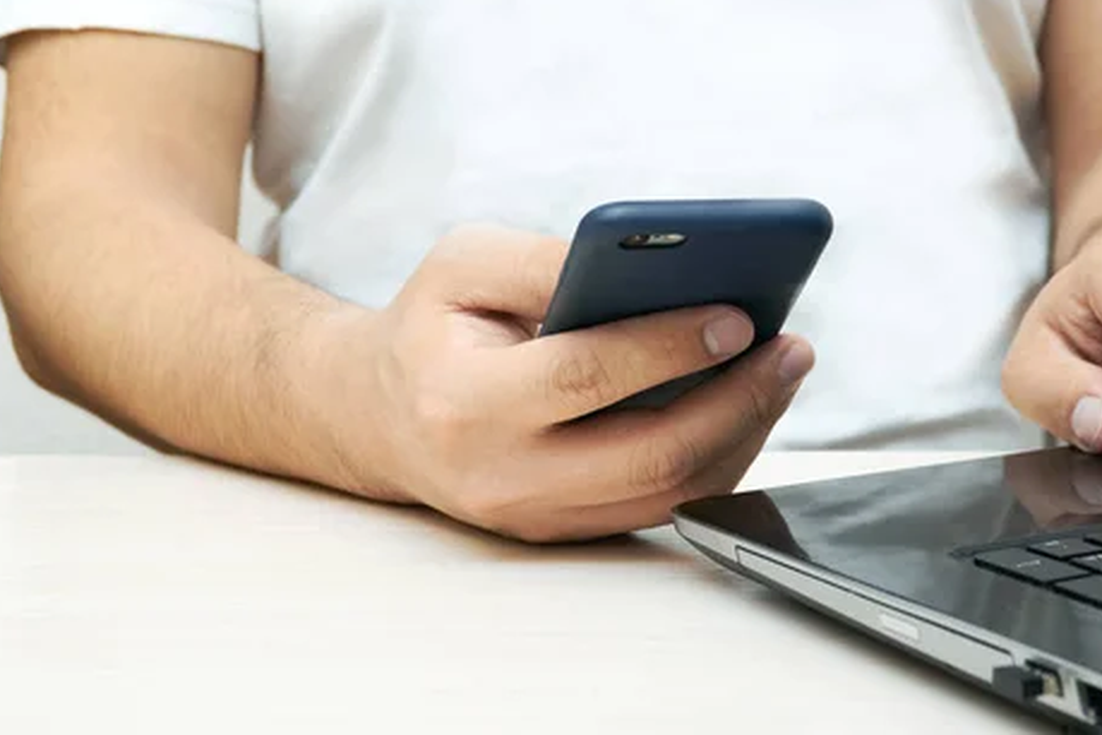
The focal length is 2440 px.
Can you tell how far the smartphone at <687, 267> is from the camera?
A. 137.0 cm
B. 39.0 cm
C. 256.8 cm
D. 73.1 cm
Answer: D
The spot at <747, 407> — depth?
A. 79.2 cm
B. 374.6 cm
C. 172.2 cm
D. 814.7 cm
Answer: A
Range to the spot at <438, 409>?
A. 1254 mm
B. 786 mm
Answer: B
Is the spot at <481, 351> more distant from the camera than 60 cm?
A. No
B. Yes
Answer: B
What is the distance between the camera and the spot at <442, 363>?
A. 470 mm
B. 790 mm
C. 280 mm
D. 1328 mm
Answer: B
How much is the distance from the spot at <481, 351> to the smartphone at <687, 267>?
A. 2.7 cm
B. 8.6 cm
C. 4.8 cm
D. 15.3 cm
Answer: B
